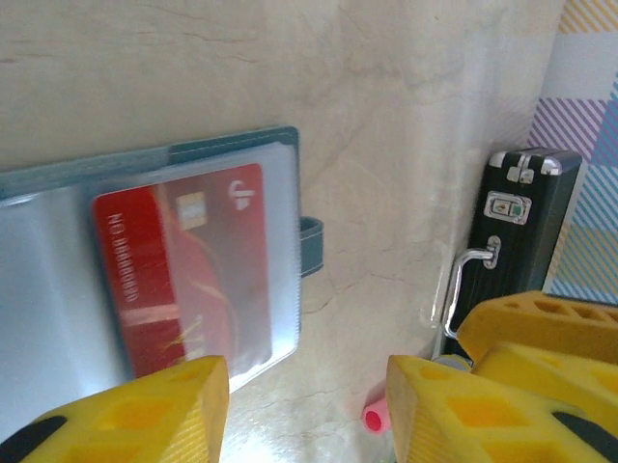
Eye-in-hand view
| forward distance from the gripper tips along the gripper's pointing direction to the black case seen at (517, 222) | 26.8 centimeters |
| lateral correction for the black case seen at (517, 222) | 21.0 centimeters to the right |
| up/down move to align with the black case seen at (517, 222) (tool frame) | 8.1 centimeters down |
